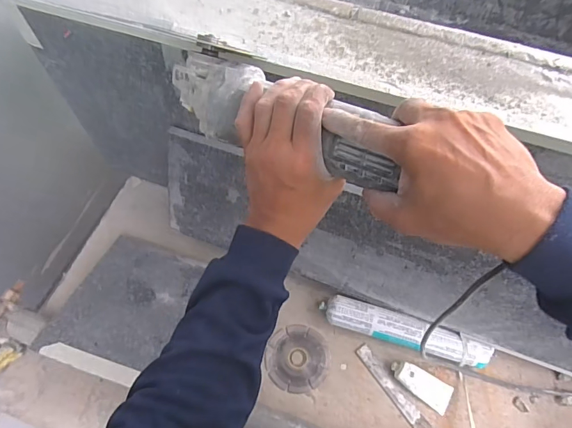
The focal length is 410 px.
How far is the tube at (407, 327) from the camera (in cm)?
67.2
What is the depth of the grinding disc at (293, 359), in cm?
67.3
